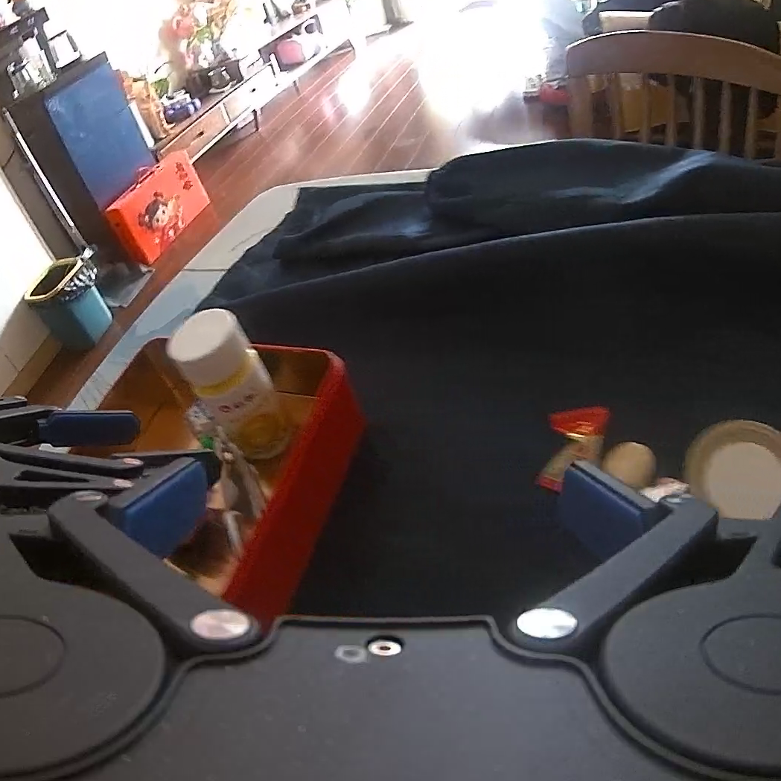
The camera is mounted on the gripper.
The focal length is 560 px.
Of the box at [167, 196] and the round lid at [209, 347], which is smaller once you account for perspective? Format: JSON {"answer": "round lid"}
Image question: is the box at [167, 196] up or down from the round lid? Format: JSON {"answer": "up"}
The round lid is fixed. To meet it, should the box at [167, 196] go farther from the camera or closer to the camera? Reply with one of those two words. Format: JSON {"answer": "closer"}
